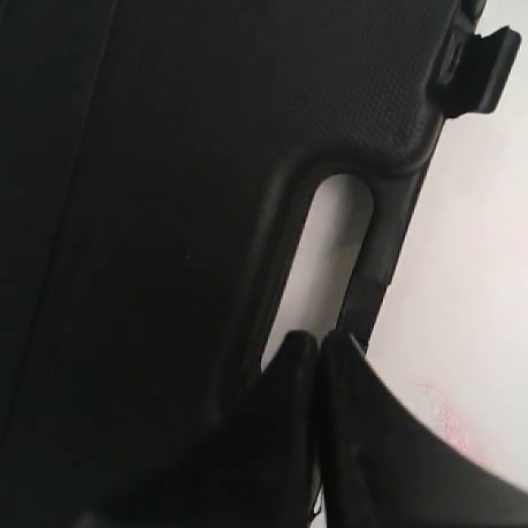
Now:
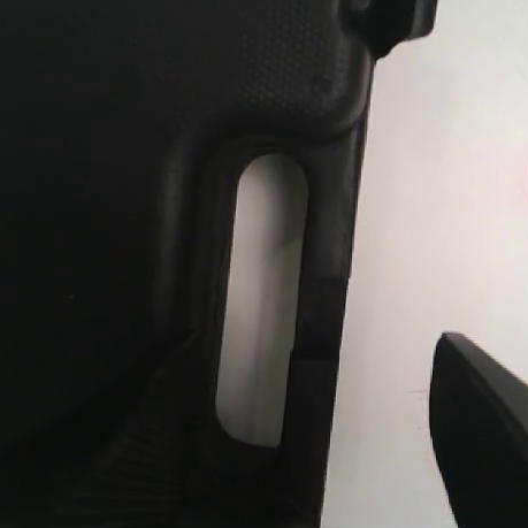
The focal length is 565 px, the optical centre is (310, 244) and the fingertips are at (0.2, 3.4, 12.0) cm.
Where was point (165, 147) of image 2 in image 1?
[275, 160]
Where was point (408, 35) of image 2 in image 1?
[475, 110]
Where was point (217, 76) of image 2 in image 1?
[326, 116]
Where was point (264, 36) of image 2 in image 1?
[367, 93]
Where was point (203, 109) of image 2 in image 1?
[309, 138]
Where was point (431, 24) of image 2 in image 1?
[495, 106]
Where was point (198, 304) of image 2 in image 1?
[271, 280]
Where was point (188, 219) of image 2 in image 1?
[279, 215]
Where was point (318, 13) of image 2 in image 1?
[411, 83]
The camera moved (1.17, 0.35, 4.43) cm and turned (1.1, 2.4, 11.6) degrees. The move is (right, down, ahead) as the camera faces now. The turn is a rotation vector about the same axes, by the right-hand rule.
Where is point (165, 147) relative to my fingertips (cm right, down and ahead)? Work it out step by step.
In image 1: (275, 160)
Lens distortion: small
Corrected for the turn = (275, 160) rotated by (-1.1, -2.4, -11.6) degrees = (236, 182)
Disparity in x = 236 - 165 = 71 px
Pixels from centre = 236 - 310 = -74 px
Depth = (focal length * move right - pixels from centre * move ahead) / disparity = (565 * 1.17 - (-74) * 4.43) / 71 = (661.05 - (-327.82)) / 71 = 988.87 / 71 = 13.9 cm
Right of the camera = (x - centre x) * depth / focal length = (165 - 310) * 13.9 / 565 = -3.6 cm
Down from the camera = (y - centre y) * depth / focal length = (147 - 244) * 13.9 / 565 = -2.4 cm
Offset = (right, down, depth) - fingertips = (-3.6, -2.4, 13.9) - (0.2, 3.4, 12.0) = (-3.8, -5.8, 1.9) cm
Between the fingers? no
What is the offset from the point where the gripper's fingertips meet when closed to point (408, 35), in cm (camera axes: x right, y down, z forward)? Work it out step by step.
In image 1: (475, 110)
Lens distortion: small
Corrected for the turn = (475, 110) rotated by (-1.1, -2.4, -11.6) degrees = (420, 95)
Disparity in y = 95 - 35 = 60 px
Pixels from centre = 95 - 244 = -149 px
Depth = (focal length * move down - pixels from centre * move ahead) / disparity = (565 * 0.35 - (-149) * 4.43) / 60 = (197.75 - (-660.07)) / 60 = 857.82 / 60 = 14.3 cm
Right of the camera = (x - centre x) * depth / focal length = (408 - 310) * 14.3 / 565 = 2.5 cm
Down from the camera = (y - centre y) * depth / focal length = (35 - 244) * 14.3 / 565 = -5.3 cm
Offset = (right, down, depth) - fingertips = (2.5, -5.3, 14.3) - (0.2, 3.4, 12.0) = (2.3, -8.7, 2.3) cm
Between the fingers? no
